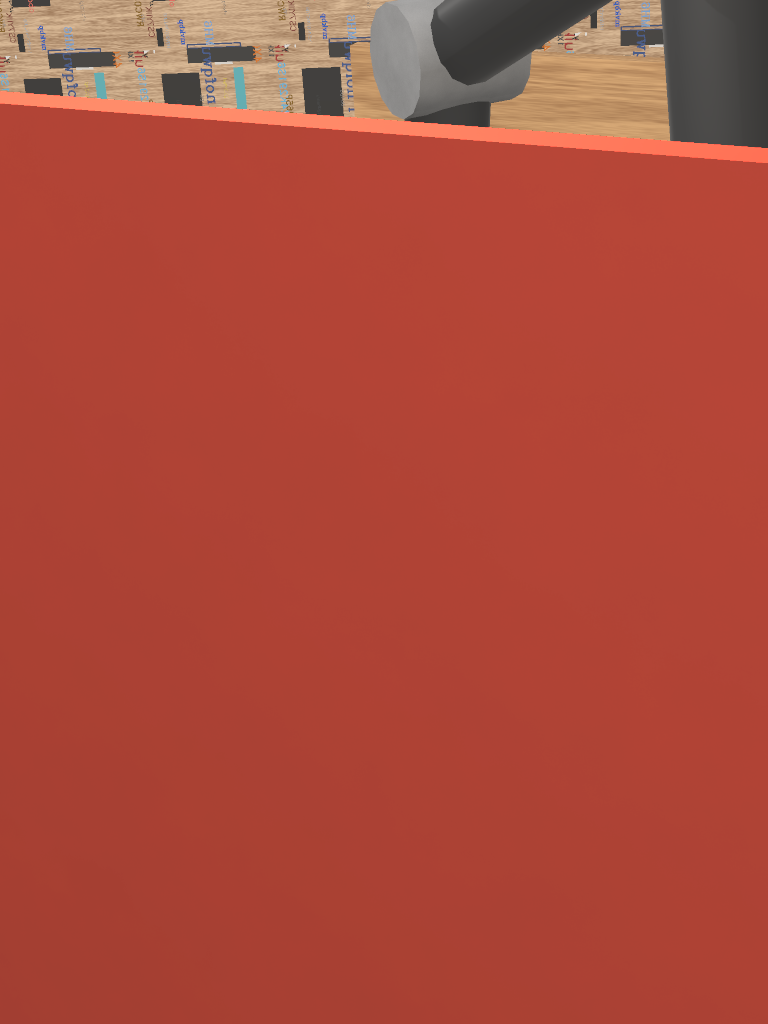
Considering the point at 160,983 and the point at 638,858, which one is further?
the point at 160,983

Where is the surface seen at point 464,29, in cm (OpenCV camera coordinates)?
(6.4, -38.1, 149.4)

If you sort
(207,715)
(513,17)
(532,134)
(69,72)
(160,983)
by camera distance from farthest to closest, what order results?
1. (69,72)
2. (513,17)
3. (160,983)
4. (207,715)
5. (532,134)

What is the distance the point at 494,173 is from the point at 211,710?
35.3 cm

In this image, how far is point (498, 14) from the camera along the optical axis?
1442 millimetres

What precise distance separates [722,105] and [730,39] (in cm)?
4.2

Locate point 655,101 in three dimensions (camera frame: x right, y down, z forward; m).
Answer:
(0.286, -0.433, 1.996)

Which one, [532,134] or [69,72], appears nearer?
[532,134]

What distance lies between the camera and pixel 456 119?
1.602 metres

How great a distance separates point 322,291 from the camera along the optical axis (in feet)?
2.786

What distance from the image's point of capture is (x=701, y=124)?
124.0 cm

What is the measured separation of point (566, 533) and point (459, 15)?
77.0cm

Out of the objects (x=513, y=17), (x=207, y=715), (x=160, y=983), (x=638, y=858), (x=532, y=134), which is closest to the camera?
(x=532, y=134)

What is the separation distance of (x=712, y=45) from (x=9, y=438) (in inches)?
21.13

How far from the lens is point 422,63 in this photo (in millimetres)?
1545

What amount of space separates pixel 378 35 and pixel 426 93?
0.268ft

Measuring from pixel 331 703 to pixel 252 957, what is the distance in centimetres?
19.6

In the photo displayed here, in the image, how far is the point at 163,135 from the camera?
85.6 cm

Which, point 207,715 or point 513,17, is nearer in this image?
point 207,715

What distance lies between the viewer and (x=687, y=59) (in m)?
1.230

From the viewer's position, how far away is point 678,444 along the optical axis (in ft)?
2.602

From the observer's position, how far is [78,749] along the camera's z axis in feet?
3.483

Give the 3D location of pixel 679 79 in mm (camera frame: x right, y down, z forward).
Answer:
(194, -284, 1241)
